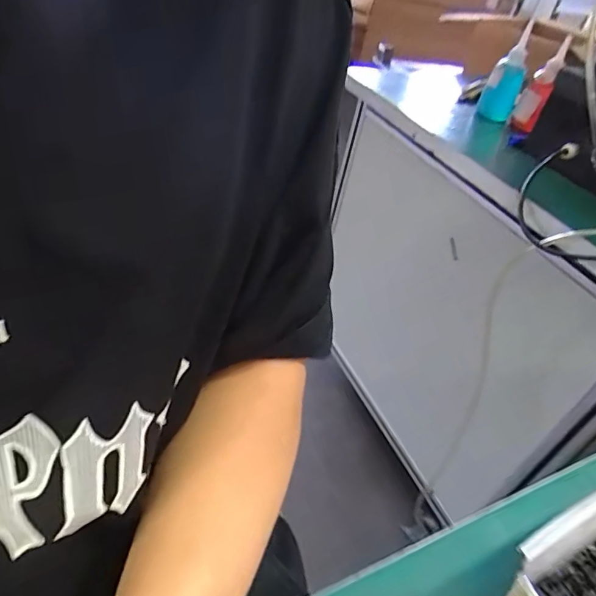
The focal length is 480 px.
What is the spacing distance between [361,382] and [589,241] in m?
0.672

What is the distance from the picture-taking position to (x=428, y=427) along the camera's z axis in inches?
40.01

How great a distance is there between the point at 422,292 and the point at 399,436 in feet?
1.144

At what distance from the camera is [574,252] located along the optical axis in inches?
24.72

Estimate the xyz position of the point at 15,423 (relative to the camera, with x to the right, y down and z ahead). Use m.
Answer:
(-0.108, 0.048, 0.183)

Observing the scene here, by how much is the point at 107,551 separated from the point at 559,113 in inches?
32.38

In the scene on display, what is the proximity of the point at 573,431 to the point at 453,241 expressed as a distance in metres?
0.366

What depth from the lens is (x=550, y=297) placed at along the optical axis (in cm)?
70.9

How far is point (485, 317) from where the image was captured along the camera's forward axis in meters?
0.838

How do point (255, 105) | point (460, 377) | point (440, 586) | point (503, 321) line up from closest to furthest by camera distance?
point (255, 105) → point (440, 586) → point (503, 321) → point (460, 377)

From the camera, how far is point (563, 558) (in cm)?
28.6

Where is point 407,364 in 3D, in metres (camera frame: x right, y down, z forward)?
(0.242, 0.148, 1.058)

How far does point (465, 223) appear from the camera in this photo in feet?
2.624

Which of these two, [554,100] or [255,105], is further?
[554,100]

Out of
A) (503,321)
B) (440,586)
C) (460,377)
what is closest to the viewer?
(440,586)

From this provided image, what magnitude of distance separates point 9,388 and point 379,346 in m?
0.979

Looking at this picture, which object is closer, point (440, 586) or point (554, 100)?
point (440, 586)

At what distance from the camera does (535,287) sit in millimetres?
733

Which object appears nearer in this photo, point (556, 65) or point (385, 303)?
point (556, 65)

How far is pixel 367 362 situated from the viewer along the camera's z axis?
114.2 cm

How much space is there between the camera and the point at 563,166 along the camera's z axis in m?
0.763

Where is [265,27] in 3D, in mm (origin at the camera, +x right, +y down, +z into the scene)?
(-12, -98, 173)

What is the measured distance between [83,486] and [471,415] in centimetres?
86.1
